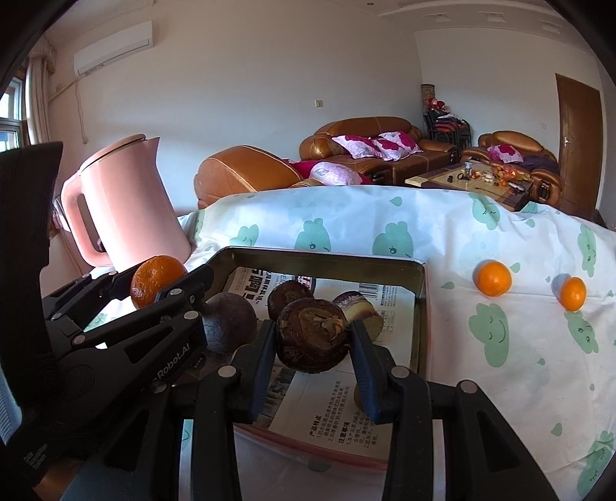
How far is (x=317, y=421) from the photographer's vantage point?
0.418 feet

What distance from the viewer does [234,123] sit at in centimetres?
192.1

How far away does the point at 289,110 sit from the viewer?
2166mm

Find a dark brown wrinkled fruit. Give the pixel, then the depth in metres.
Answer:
(313,334), 0.105 metres

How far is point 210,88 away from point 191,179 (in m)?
0.925

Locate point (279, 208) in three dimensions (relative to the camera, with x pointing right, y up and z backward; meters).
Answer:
(-0.039, 0.072, -0.294)

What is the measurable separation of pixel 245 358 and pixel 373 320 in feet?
0.325

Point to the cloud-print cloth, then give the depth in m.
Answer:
(501, 347), 0.137 m

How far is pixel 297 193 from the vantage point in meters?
0.305

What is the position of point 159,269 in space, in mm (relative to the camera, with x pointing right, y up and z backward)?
(-99, -2, -131)

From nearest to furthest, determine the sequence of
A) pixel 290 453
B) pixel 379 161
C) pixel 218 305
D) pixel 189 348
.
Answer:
1. pixel 189 348
2. pixel 290 453
3. pixel 218 305
4. pixel 379 161

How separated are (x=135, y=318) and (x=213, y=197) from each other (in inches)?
61.73

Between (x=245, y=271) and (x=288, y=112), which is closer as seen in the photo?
(x=245, y=271)

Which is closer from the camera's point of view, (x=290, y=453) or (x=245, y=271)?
(x=290, y=453)

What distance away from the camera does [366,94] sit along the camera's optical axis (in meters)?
2.573

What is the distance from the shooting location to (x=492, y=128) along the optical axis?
2490 mm

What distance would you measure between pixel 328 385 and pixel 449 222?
19.7 cm

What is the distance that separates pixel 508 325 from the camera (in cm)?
14.9

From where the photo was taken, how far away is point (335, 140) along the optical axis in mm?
2215
